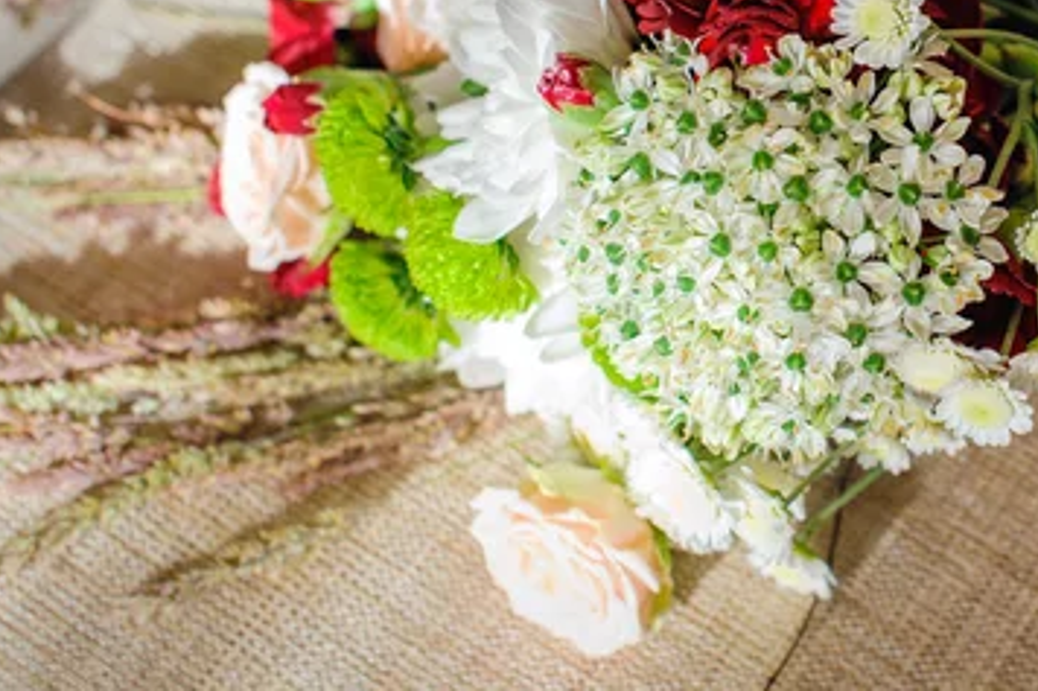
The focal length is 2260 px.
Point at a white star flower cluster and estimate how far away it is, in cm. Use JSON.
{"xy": [791, 255], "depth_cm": 49.8}
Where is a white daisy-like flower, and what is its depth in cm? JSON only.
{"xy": [517, 42], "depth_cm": 52.7}
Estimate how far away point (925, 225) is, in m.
0.516
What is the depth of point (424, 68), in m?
0.610
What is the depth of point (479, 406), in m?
0.631
